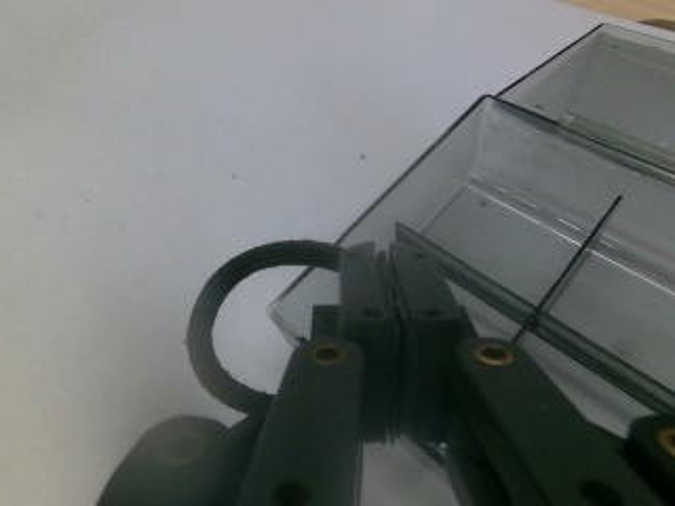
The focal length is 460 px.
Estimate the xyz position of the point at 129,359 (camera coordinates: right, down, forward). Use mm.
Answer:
(-87, 44, 192)

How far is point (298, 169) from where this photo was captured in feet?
0.770

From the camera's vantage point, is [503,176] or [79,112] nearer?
[503,176]

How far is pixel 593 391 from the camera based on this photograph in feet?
0.506

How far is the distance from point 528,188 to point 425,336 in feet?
0.482

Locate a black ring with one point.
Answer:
(211, 317)

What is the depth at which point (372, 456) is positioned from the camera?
157 millimetres

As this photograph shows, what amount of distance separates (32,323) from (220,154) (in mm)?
121

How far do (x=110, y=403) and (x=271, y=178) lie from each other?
12.5 centimetres

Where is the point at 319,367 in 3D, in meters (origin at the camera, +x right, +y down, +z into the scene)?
(-0.003, 0.017, 0.070)

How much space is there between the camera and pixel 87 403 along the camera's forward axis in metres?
0.184

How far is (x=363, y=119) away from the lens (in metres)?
0.247

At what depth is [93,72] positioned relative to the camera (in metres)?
0.314

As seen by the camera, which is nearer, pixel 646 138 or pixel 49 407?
pixel 49 407

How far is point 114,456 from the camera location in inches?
6.72

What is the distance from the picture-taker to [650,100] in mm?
222

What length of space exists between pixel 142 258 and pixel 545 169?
7.29 inches

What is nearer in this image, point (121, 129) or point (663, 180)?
point (663, 180)
